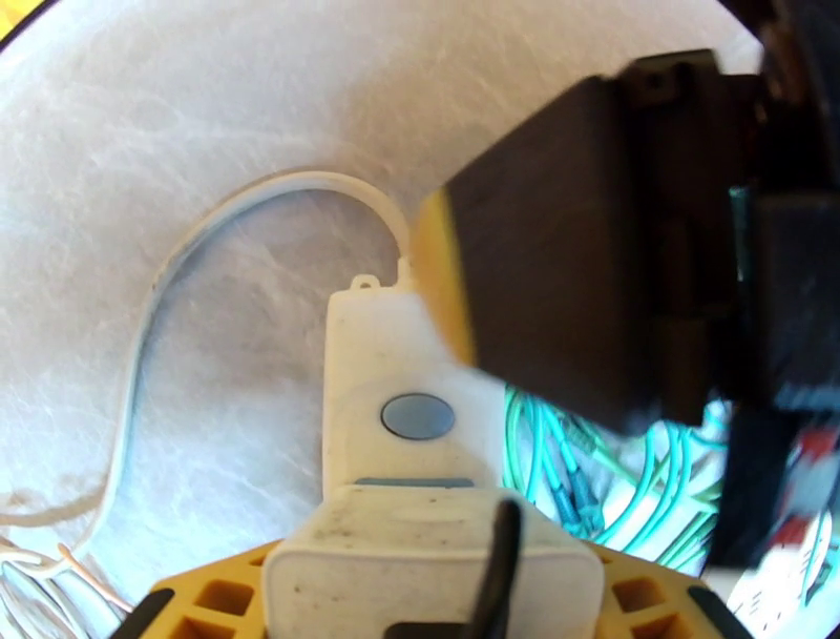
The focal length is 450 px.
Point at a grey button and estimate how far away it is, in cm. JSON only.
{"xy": [418, 416], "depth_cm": 11.0}
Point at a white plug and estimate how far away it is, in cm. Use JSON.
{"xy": [421, 547], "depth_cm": 5.9}
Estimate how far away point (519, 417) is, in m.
0.157
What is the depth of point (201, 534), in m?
0.158
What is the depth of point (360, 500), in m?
0.081
